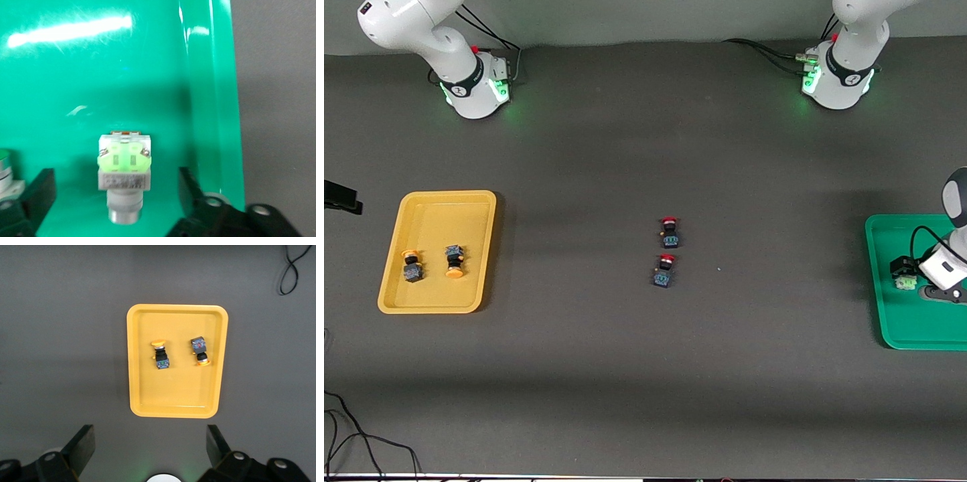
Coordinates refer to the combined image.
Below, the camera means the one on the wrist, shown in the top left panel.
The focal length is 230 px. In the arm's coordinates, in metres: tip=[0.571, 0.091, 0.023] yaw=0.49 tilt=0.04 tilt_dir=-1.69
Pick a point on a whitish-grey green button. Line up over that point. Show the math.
Whitish-grey green button: at (124, 173)
Spot straight below the gripper: (117, 184)
Gap right in the image ≈ 0.006 m
Gap up in the image ≈ 0.009 m
Image right, in the arm's axes = (cos(yaw), sin(yaw)) = (cos(0.49), sin(0.49)) = (0.882, 0.471)
Image up, in the arm's axes = (-sin(yaw), cos(yaw)) = (-0.471, 0.882)
Move = gap right * image right + gap up * image up = 0.006 * (0.882, 0.471) + 0.009 * (-0.471, 0.882) = (0.001, 0.011) m
New position = tip + move = (0.571, 0.091) + (0.001, 0.011) = (0.572, 0.102) m
Length of the move = sqrt(0.001^2 + 0.011^2) = 0.011 m
Lined up to begin with (within 0.02 m)? 0.011 < 0.02, so yes
